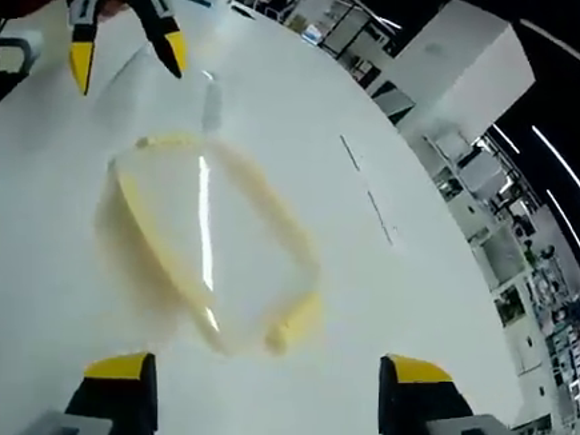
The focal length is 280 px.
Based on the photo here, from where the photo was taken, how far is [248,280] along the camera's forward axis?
231mm

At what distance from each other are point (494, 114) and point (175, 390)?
4.02 m

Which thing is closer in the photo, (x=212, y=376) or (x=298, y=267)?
(x=212, y=376)

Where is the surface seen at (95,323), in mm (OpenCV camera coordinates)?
(-121, 65, 135)

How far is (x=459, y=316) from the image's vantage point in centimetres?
46.2

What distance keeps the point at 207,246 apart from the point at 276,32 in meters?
1.47

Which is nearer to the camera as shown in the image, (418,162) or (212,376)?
(212,376)

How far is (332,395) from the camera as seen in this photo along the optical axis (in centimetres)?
20.5

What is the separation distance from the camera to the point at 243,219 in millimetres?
272

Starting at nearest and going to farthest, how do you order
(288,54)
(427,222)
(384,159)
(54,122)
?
(54,122) → (427,222) → (384,159) → (288,54)

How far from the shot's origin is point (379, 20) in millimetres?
4850

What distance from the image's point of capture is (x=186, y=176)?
0.856 ft

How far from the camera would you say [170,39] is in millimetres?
215

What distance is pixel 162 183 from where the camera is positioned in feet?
0.78

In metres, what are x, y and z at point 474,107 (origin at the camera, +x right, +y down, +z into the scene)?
(2.215, -1.343, 2.659)

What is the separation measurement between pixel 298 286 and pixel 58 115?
0.31 m

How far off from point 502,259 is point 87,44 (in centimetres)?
237.7

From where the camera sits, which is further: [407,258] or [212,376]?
[407,258]

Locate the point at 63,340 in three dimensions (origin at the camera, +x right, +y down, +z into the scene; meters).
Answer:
(-0.134, 0.072, 0.115)

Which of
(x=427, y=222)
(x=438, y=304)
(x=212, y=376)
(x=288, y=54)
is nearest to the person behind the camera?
(x=212, y=376)

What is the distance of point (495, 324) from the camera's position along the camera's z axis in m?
0.62

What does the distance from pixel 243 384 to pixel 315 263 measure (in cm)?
15.4
